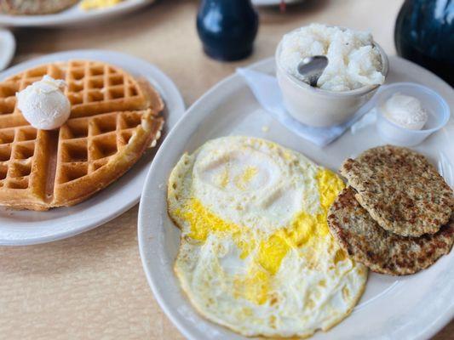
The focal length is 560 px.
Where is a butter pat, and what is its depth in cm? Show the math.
Position in the image: (44, 104)
Edges: (29, 85), (61, 124)
Size in the image = sqrt((61 - 29)^2 + (124 - 85)^2) = 50 px
True size: about 4.5 cm
Distance = focal length * true size / size in the image = 560 * 4.5 / 50 = 50.4 cm
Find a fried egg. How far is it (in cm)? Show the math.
Position in the image: (260, 239)
Edges: (200, 147), (318, 329)
Size in the image = sqrt((318 - 200)^2 + (329 - 147)^2) = 217 px
True size: about 17.0 cm
Distance = focal length * true size / size in the image = 560 * 17.0 / 217 = 43.9 cm
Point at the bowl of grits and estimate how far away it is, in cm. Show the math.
Position in the image: (336, 78)
Edges: (281, 90), (385, 53)
Size in the image = sqrt((385 - 281)^2 + (90 - 53)^2) = 110 px
True size: about 9.4 cm
Distance = focal length * true size / size in the image = 560 * 9.4 / 110 = 47.9 cm
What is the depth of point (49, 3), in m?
0.67
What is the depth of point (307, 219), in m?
0.45
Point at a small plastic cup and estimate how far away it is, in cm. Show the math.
Position in the image: (426, 102)
Edges: (376, 123), (447, 104)
Size in the image = sqrt((447 - 376)^2 + (123 - 104)^2) = 73 px
True size: about 6.8 cm
Distance = focal length * true size / size in the image = 560 * 6.8 / 73 = 52.2 cm
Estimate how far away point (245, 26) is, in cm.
59.3
